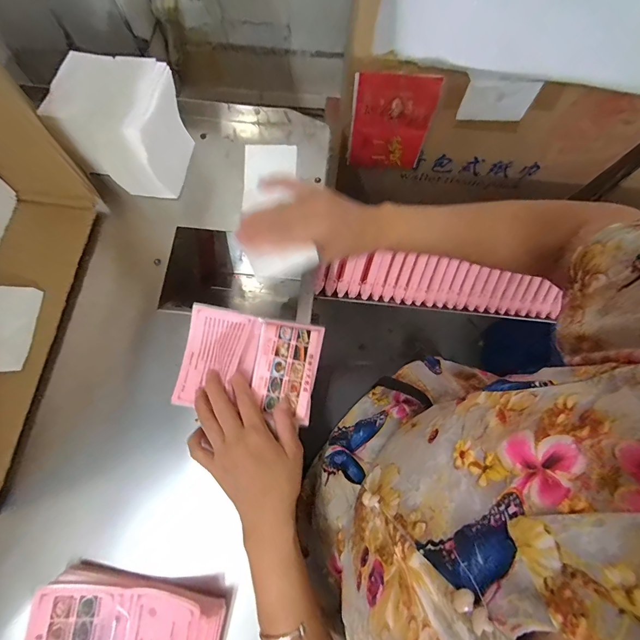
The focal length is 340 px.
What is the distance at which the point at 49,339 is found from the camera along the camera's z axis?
412mm

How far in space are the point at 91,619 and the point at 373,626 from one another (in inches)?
11.39

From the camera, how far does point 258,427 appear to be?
1.195ft

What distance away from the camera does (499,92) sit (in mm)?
491

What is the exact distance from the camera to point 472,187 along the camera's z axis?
71.5 cm

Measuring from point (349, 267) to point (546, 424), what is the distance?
37.0 cm

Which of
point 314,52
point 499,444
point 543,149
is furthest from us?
point 314,52

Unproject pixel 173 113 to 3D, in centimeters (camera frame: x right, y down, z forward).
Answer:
(-18.6, -26.2, 43.3)

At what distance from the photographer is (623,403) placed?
0.601ft

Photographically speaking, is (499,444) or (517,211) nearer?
(499,444)

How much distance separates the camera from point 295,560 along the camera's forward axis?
0.320m

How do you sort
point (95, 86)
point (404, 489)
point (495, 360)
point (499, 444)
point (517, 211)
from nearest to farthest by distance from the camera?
point (499, 444), point (404, 489), point (517, 211), point (95, 86), point (495, 360)

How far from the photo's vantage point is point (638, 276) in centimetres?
23.9

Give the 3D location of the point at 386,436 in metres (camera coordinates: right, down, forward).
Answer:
(0.077, 0.133, 0.391)

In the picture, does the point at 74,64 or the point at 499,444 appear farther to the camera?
the point at 74,64

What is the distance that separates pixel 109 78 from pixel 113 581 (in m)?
0.543

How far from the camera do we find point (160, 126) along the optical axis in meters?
0.405

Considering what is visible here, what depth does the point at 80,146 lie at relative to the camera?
43.0 cm

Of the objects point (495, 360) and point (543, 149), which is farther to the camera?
point (495, 360)

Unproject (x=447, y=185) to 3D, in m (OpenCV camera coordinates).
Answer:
(0.263, -0.278, 0.705)

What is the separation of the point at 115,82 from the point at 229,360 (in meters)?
0.345

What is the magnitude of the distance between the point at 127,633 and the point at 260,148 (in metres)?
0.549

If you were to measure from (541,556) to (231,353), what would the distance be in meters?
0.335
